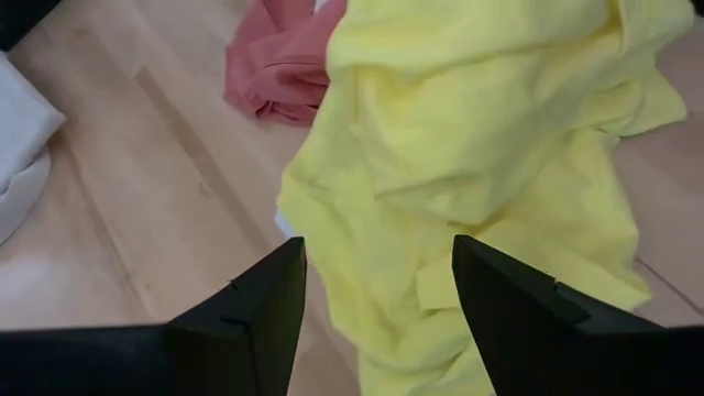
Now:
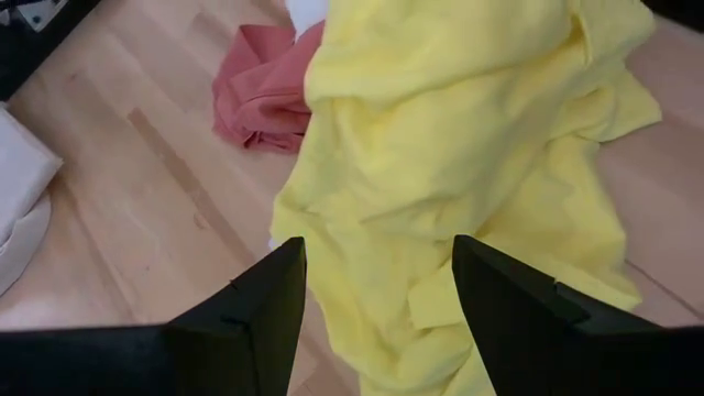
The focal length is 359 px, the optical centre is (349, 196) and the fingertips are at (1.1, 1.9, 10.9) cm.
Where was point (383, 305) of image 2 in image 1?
[389, 283]
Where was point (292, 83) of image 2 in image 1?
[311, 51]
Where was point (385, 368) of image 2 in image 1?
[386, 346]
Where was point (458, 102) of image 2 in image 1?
[487, 81]
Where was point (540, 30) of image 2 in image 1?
[578, 12]
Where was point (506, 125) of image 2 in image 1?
[533, 109]
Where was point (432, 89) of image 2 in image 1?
[462, 65]
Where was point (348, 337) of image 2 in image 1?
[349, 313]
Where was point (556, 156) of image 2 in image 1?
[575, 147]
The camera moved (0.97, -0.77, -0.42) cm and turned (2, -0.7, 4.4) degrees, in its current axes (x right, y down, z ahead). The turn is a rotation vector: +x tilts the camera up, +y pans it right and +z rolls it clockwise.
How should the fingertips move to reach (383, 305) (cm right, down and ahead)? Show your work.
Same point in image 1: (389, 283)
Lens distortion: small
Corrected for the turn = (389, 283) rotated by (-2, 0.7, -4.4) degrees = (401, 293)
Parallax in x = 401 - 383 = 18 px
Pixels from centre = 401 - 349 = 52 px
Depth = (focal length · move right - pixels from centre · move ahead) / parallax = (359 · 0.97 - 52 · (-0.42)) / 18 = (348.23 - (-21.84)) / 18 = 370.07 / 18 = 20.6 cm
Right of the camera = (x - centre x) · depth / focal length = (383 - 349) · 20.6 / 359 = 2.0 cm
Down from the camera = (y - centre y) · depth / focal length = (305 - 196) · 20.6 / 359 = 6.3 cm
Offset = (right, down, depth) - fingertips = (2.0, 6.3, 20.6) - (1.1, 1.9, 10.9) = (0.9, 4.4, 9.7) cm
Between the fingers? no
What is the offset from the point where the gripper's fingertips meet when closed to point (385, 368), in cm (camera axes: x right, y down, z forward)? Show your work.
Same point in image 1: (386, 346)
Lens distortion: small
Corrected for the turn = (386, 346) rotated by (-2, 0.7, -4.4) degrees = (403, 358)
Parallax in x = 403 - 385 = 18 px
Pixels from centre = 403 - 349 = 54 px
Depth = (focal length · move right - pixels from centre · move ahead) / parallax = (359 · 0.97 - 54 · (-0.42)) / 18 = (348.23 - (-22.68)) / 18 = 370.91 / 18 = 20.6 cm
Right of the camera = (x - centre x) · depth / focal length = (385 - 349) · 20.6 / 359 = 2.1 cm
Down from the camera = (y - centre y) · depth / focal length = (368 - 196) · 20.6 / 359 = 9.9 cm
Offset = (right, down, depth) - fingertips = (2.1, 9.9, 20.6) - (1.1, 1.9, 10.9) = (1.0, 8.0, 9.7) cm
Between the fingers? no
